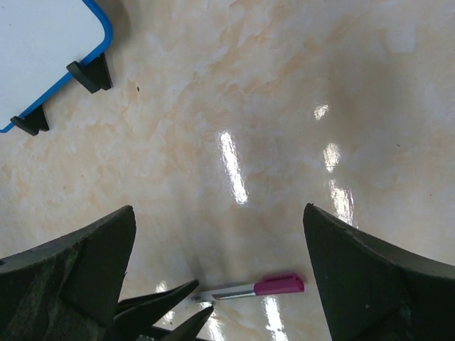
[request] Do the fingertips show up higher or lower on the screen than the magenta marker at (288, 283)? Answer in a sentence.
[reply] In the picture, the fingertips appear higher than the magenta marker at (288, 283).
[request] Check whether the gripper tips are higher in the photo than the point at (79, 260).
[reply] Yes.
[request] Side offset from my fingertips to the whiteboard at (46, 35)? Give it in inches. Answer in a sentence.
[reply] To be in line with the whiteboard at (46, 35), the fingertips should slide 6.0in left.
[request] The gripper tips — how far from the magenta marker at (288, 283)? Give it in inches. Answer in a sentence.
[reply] Measured at the fingertips, my distance to the magenta marker at (288, 283) is 4.4in.
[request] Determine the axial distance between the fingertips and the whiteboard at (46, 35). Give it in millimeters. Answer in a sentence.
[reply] Along the gripper's pointing direction, the whiteboard at (46, 35) lies ahead of the fingertips by 163mm.
